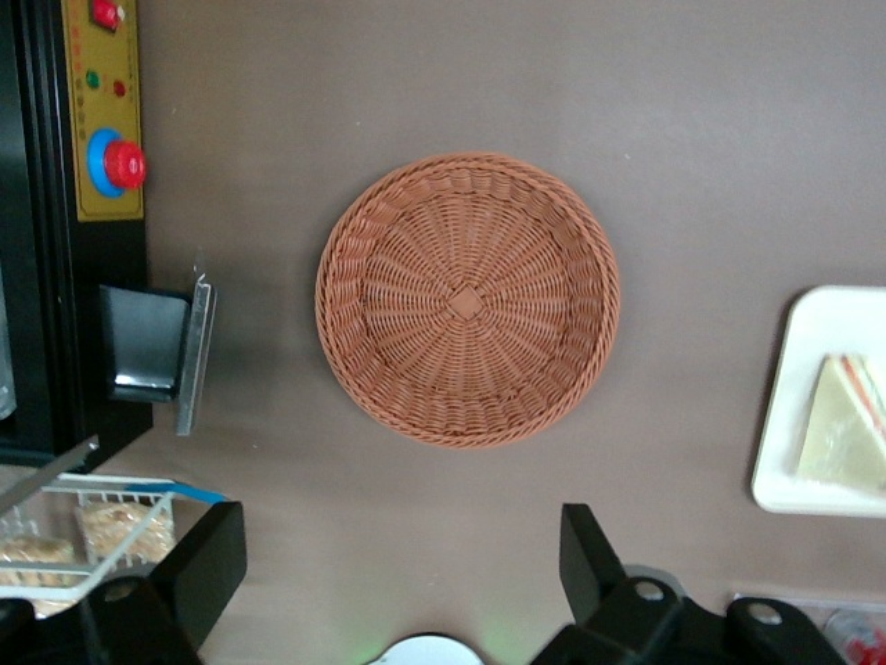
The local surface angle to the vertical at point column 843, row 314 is 89°.
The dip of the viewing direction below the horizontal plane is 74°.
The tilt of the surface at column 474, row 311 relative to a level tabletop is 3°.
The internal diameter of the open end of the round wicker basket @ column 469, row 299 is 27.3 cm.
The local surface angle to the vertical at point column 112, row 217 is 2°.
